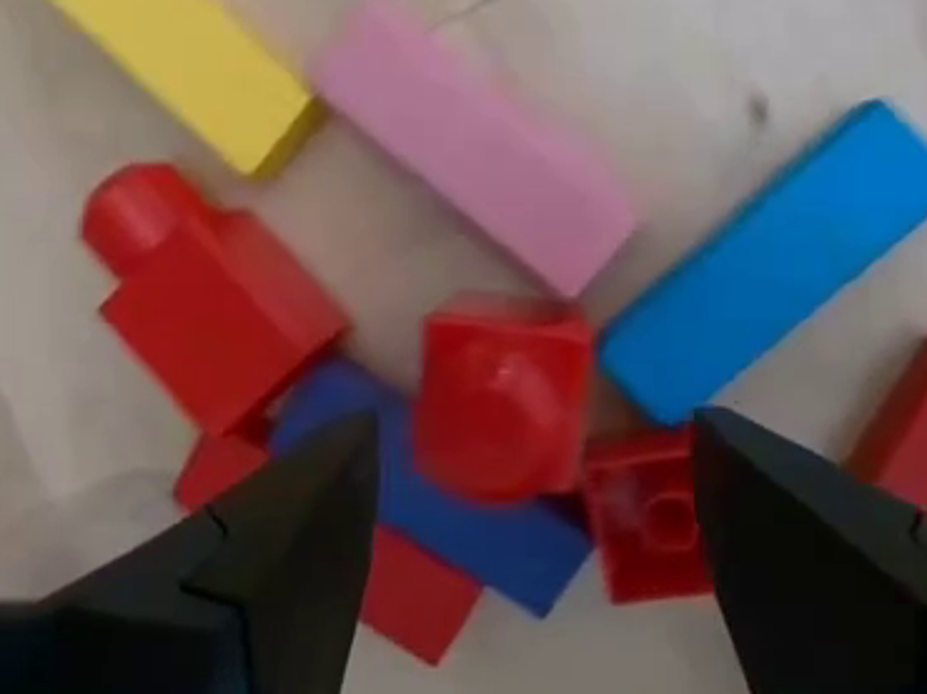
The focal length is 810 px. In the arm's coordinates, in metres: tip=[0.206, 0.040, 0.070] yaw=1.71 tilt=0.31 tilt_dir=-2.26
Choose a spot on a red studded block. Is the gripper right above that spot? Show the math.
Red studded block: at (499, 399)
Going straight down, the gripper lands at: (556, 390)
Gap right in the picture ≈ -0.009 m
Gap up in the picture ≈ -0.001 m
Picture right, in the arm's axes = (cos(yaw), sin(yaw)) = (cos(1.71), sin(1.71)) = (-0.139, 0.990)
Picture up, in the arm's axes = (-sin(yaw), cos(yaw)) = (-0.990, -0.139)
Move = gap right × picture right + gap up × picture up = -0.009 × (-0.139, 0.990) + (-0.001) × (-0.990, -0.139) = (0.002, -0.009) m
Target = tip + move = (0.206, 0.040) + (0.002, -0.009) = (0.208, 0.031) m
Length of the move = √(0.002² + (-0.009)²) = 0.009 m
Lined up (within 0.02 m)? 0.009 < 0.02, so yes
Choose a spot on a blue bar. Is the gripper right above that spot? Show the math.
Blue bar: at (780, 256)
Going straight down, the gripper lands at: (556, 390)
Gap right in the picture ≈ 0.040 m
Gap up in the picture ≈ 0.020 m
Picture right, in the arm's axes = (cos(yaw), sin(yaw)) = (cos(1.71), sin(1.71)) = (-0.139, 0.990)
Picture up, in the arm's axes = (-sin(yaw), cos(yaw)) = (-0.990, -0.139)
Move = gap right × picture right + gap up × picture up = 0.040 × (-0.139, 0.990) + 0.020 × (-0.990, -0.139) = (-0.025, 0.037) m
Target = tip + move = (0.206, 0.040) + (-0.025, 0.037) = (0.181, 0.077) m
Length of the move = √((-0.025)² + 0.037²) = 0.045 m
Lined up (within 0.02 m)? 0.045 ≥ 0.02, so no
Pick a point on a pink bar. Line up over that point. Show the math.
Pink bar: at (474, 144)
Going straight down, the gripper lands at: (556, 390)
Gap right in the picture ≈ -0.022 m
Gap up in the picture ≈ 0.043 m
Picture right, in the arm's axes = (cos(yaw), sin(yaw)) = (cos(1.71), sin(1.71)) = (-0.139, 0.990)
Picture up, in the arm's axes = (-sin(yaw), cos(yaw)) = (-0.990, -0.139)
Move = gap right × picture right + gap up × picture up = -0.022 × (-0.139, 0.990) + 0.043 × (-0.990, -0.139) = (-0.040, -0.028) m
Target = tip + move = (0.206, 0.040) + (-0.040, -0.028) = (0.166, 0.012) m
Length of the move = √((-0.040)² + (-0.028)²) = 0.049 m
Already lined up (within 0.02 m)? 0.049 ≥ 0.02, so no
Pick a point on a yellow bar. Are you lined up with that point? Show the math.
Yellow bar: at (166, 31)
Going straight down, the gripper lands at: (556, 390)
Gap right in the picture ≈ -0.090 m
Gap up in the picture ≈ 0.067 m
Picture right, in the arm's axes = (cos(yaw), sin(yaw)) = (cos(1.71), sin(1.71)) = (-0.139, 0.990)
Picture up, in the arm's axes = (-sin(yaw), cos(yaw)) = (-0.990, -0.139)
Move = gap right × picture right + gap up × picture up = -0.090 × (-0.139, 0.990) + 0.067 × (-0.990, -0.139) = (-0.054, -0.098) m
Target = tip + move = (0.206, 0.040) + (-0.054, -0.098) = (0.152, -0.058) m
Length of the move = √((-0.054)² + (-0.098)²) = 0.112 m
Lined up (within 0.02 m)? 0.112 ≥ 0.02, so no
